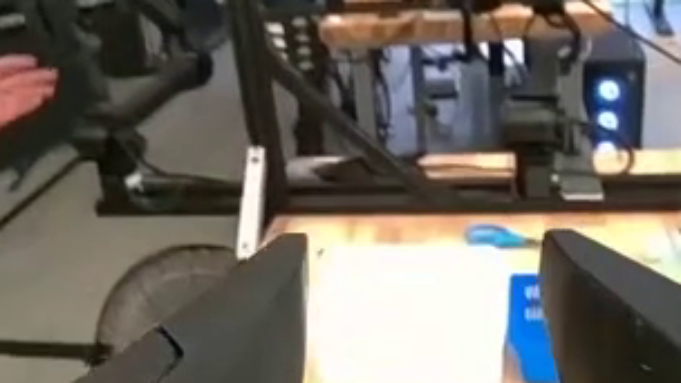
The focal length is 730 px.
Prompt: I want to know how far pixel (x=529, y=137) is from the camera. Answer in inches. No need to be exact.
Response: 36in.

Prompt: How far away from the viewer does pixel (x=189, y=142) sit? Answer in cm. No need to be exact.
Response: 349cm.

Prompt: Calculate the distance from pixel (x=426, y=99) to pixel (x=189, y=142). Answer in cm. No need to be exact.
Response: 139cm.

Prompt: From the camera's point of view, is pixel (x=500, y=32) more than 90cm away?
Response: Yes.

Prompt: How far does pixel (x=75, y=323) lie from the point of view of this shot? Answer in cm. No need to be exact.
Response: 235cm.

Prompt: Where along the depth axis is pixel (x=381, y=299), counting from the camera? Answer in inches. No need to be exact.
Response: 30in.

